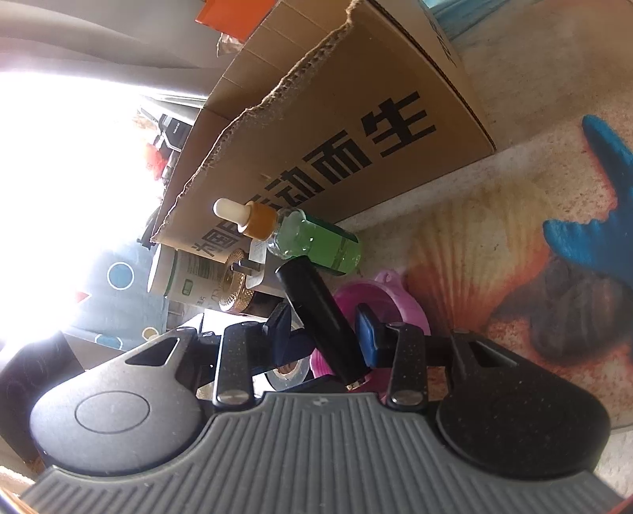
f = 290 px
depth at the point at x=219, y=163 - 162 millimetres.
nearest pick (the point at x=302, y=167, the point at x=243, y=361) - The point at x=243, y=361.
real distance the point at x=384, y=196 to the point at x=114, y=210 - 2478 millimetres.
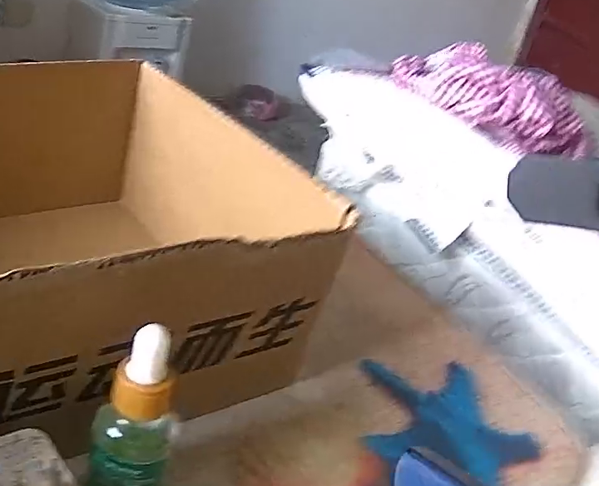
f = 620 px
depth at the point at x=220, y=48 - 2056 millimetres.
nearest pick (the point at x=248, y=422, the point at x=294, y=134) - The point at x=248, y=422.
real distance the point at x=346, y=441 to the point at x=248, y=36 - 1970 millimetres.
